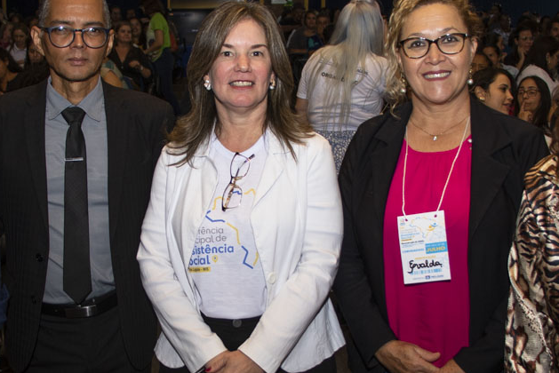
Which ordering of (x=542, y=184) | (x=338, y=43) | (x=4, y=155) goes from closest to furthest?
(x=542, y=184) < (x=4, y=155) < (x=338, y=43)

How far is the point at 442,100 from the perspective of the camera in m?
1.87

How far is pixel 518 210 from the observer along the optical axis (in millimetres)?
1738

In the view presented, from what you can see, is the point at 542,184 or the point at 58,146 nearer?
the point at 542,184

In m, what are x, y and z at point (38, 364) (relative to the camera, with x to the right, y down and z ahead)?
(-0.72, 0.53, 2.07)

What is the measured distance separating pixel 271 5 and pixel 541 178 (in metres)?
14.4

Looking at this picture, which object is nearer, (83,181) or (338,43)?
(83,181)

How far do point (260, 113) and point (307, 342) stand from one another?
643 mm

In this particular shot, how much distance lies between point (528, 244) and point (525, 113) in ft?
9.32

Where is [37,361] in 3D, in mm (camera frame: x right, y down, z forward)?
(-721, 521, 2072)

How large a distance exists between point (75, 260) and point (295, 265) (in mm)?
644

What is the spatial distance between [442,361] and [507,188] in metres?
0.46

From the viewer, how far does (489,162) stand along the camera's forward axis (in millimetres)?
1795

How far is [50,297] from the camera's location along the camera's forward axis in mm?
2073

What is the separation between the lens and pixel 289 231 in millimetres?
1892

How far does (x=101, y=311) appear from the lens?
2.09 meters

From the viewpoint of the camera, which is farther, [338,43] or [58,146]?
[338,43]

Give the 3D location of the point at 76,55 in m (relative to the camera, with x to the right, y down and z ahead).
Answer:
(-0.61, -0.39, 2.15)

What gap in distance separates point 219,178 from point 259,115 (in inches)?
8.4

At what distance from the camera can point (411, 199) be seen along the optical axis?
1.86m

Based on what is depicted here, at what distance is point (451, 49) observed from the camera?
1.86 meters

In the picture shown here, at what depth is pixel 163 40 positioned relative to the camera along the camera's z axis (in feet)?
27.6

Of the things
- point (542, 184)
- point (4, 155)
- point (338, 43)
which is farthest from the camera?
point (338, 43)
